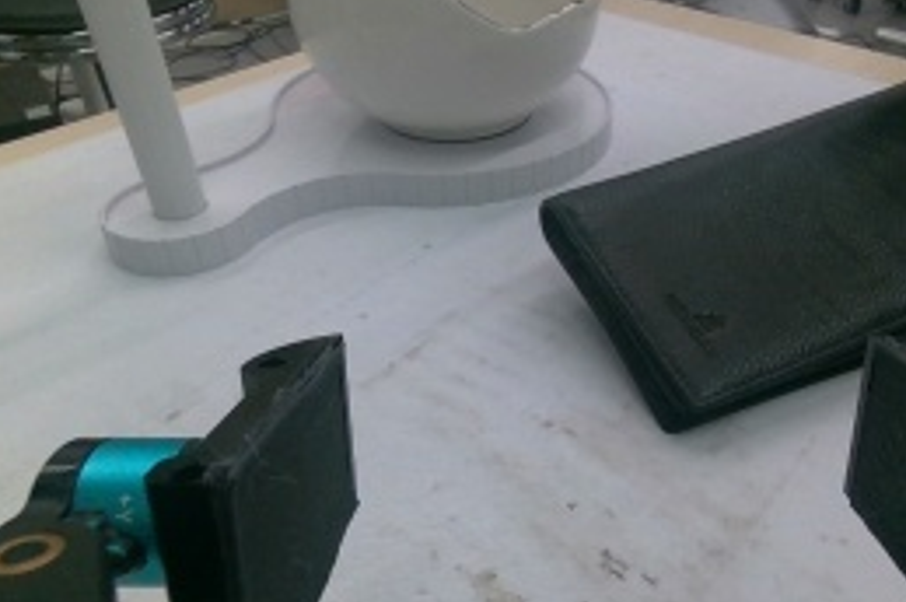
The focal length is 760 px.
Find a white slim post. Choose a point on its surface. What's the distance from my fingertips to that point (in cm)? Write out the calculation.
Where the fingertips would meet: at (600, 428), depth ≈ 11.4 cm
White slim post: at (155, 141), depth ≈ 27.1 cm
Forward = object depth - fingertip depth = 27.1 - 11.4 = 15.7 cm
Right of the fingertips ≈ -14.6 cm
Down from the fingertips ≈ -9.2 cm
Straight-line distance = sqrt(forward^2 + right^2 + down^2) = sqrt(15.7^2 + (-14.6)^2 + (-9.2)^2) = 23.3 cm
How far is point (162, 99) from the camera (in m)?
0.265
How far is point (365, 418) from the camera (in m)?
0.227
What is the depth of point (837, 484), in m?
0.211
